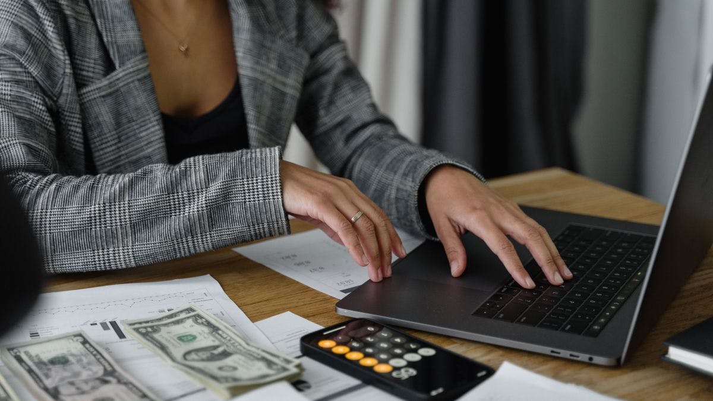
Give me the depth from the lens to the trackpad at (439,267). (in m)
about 0.977 meters
